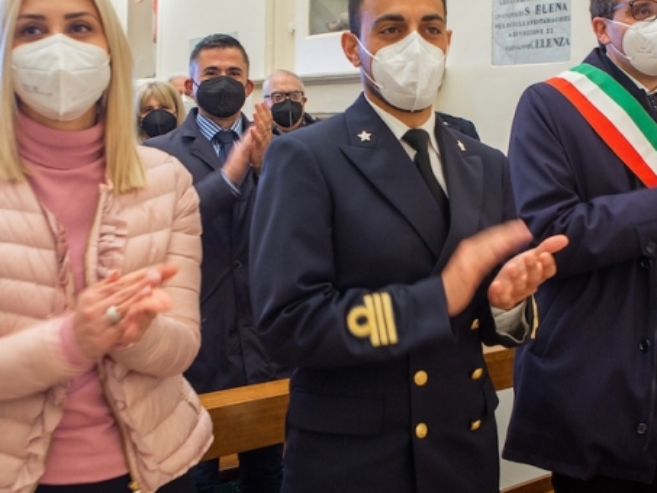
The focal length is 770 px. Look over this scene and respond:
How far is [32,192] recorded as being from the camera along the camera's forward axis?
1.24 m

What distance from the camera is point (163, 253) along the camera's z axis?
1318mm

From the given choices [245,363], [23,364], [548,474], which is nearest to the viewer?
[23,364]

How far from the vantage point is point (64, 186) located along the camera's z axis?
4.24ft

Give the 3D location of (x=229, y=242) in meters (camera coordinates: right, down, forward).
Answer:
(-0.30, -0.01, 2.47)

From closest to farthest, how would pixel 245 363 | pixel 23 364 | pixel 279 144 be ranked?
pixel 23 364
pixel 279 144
pixel 245 363

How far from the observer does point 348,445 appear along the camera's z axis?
128 centimetres

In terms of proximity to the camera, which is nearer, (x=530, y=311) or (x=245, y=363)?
(x=530, y=311)

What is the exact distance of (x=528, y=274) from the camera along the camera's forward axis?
1.20 m

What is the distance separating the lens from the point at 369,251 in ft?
4.23

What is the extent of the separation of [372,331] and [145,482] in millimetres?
422

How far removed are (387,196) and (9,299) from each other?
1.95 feet

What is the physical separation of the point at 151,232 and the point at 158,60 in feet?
21.5

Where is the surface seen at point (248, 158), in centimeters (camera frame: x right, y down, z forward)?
(-24, -27, 240)

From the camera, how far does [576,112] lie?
1.66m

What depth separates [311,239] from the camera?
48.9 inches

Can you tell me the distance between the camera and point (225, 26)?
6.41m

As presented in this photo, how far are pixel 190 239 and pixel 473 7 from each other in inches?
128

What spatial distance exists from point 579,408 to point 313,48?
4.40 metres

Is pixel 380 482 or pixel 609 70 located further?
pixel 609 70

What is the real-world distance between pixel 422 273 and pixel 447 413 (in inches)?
9.7

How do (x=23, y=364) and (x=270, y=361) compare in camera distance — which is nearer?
(x=23, y=364)

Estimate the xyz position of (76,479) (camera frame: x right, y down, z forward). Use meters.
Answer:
(-0.37, 0.35, 1.21)
